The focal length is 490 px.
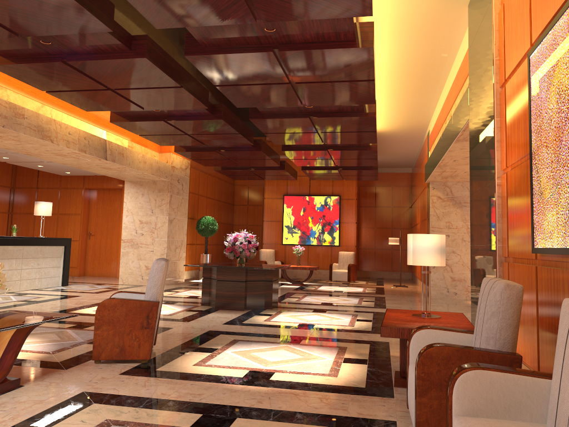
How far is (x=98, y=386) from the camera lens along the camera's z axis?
3.84 meters

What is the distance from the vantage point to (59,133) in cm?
855

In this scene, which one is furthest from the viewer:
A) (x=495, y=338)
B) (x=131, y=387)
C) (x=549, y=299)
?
(x=131, y=387)

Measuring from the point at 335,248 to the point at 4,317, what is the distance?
13.4 metres

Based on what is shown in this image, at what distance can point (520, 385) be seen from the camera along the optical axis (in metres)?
2.27

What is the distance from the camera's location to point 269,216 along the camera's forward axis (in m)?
17.3

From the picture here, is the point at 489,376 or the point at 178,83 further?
the point at 178,83

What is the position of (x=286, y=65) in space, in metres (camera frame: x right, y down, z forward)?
(0.02, -1.54, 5.93)

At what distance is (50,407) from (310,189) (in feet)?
46.2

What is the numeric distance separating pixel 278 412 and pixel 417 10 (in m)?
5.16

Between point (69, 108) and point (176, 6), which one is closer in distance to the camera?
point (176, 6)

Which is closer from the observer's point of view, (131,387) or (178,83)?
(131,387)

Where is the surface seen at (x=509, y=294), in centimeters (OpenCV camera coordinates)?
(130, 58, 284)

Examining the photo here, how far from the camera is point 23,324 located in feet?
12.1

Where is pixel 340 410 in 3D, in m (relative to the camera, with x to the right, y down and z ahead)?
(0.39, 1.51, 3.44)

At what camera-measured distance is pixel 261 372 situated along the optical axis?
441 cm

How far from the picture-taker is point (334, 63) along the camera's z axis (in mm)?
5794

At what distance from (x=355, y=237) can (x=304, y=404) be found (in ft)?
43.7

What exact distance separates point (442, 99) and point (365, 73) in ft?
13.0

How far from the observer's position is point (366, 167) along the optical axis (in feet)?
45.3

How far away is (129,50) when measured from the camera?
19.1 feet

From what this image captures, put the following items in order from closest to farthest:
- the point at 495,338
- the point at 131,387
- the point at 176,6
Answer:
1. the point at 495,338
2. the point at 131,387
3. the point at 176,6

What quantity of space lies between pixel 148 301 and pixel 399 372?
2.40m
